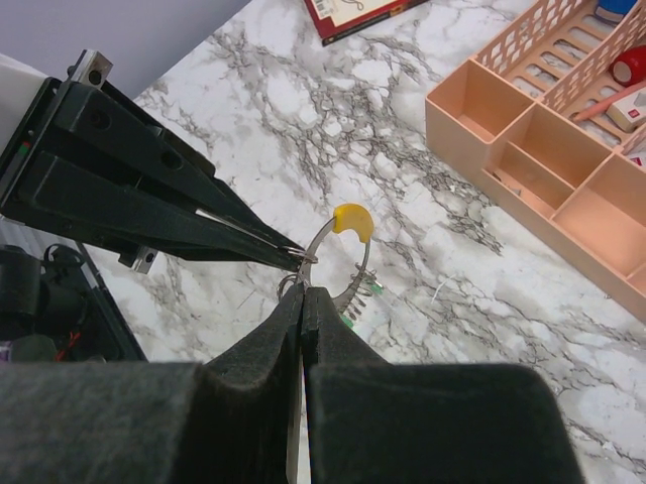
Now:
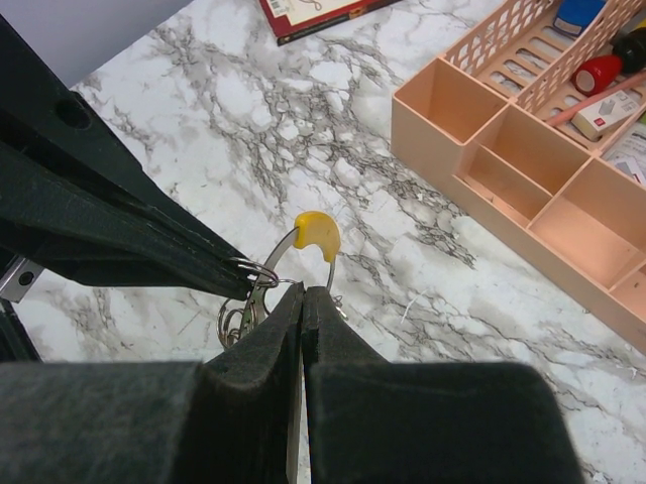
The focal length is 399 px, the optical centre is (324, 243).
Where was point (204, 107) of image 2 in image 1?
[257, 107]
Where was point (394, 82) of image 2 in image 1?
[431, 78]
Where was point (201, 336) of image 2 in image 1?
[256, 310]
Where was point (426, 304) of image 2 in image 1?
[454, 286]
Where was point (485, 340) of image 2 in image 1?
[507, 320]
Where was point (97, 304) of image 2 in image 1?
[170, 281]
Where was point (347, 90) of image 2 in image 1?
[387, 87]
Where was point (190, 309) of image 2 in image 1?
[247, 287]
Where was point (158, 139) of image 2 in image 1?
[218, 137]
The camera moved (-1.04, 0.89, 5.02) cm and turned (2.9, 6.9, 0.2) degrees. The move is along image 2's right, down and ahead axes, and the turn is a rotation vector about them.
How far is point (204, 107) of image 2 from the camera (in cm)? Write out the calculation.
Match in image 1: (257, 107)
Lens distortion: small
Without the rotation = (257, 107) rotated by (-2.9, -6.9, -0.2) degrees = (207, 126)
Disparity in y = 126 - 107 = 19 px
Pixels from centre = 126 - 243 = -117 px
Depth = (focal length * move down - pixels from centre * move ahead) / disparity = (399 * 0.89 - (-117) * 5.02) / 19 = (355.11 - (-587.34)) / 19 = 942.45 / 19 = 49.6 cm
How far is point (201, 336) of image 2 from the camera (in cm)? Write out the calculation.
Match in image 1: (256, 310)
Lens distortion: small
Without the rotation = (256, 310) rotated by (-2.9, -6.9, -0.2) degrees = (205, 334)
Disparity in x = 205 - 201 = 4 px, too small to triangulate
Estimated depth ≈ 38.9 cm
